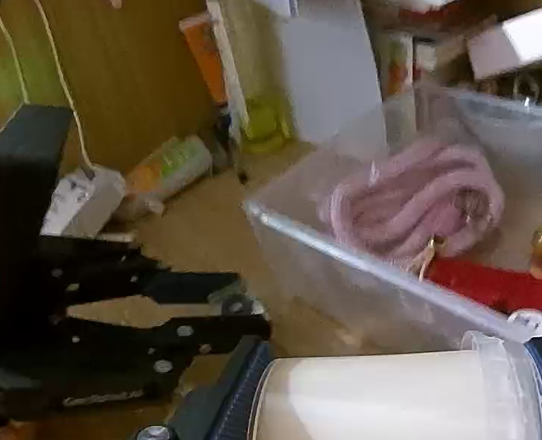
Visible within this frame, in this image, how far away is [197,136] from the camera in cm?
49.9

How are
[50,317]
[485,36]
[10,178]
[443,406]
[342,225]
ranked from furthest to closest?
1. [485,36]
2. [342,225]
3. [50,317]
4. [10,178]
5. [443,406]

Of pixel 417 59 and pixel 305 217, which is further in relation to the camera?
pixel 417 59

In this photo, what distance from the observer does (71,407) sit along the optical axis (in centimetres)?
15.9

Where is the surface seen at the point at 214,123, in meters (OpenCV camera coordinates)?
(-0.067, -0.109, 0.516)

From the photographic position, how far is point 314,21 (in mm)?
339

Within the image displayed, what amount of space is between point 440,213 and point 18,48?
38.6 cm

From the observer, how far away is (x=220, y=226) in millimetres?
374

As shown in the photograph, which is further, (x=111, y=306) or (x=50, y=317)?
(x=111, y=306)

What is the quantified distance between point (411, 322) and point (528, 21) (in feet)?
0.723

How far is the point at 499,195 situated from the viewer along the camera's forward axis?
26.2 cm

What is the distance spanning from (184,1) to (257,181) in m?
0.213

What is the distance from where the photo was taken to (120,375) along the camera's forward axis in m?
0.166

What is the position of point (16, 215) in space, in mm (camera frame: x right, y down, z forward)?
(-87, -2, 139)

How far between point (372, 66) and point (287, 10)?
0.258 ft

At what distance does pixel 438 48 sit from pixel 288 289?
19.6cm

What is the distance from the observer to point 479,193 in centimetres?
26.3

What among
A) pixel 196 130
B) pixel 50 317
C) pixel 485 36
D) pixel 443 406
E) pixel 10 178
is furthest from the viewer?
pixel 196 130

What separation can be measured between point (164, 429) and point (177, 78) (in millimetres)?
438

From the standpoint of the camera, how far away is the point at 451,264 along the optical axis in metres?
0.235

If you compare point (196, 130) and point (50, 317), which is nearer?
point (50, 317)

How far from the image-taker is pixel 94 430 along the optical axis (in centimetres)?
25.1

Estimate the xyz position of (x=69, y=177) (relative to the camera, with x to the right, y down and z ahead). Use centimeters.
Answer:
(-20.0, -4.1, 41.8)
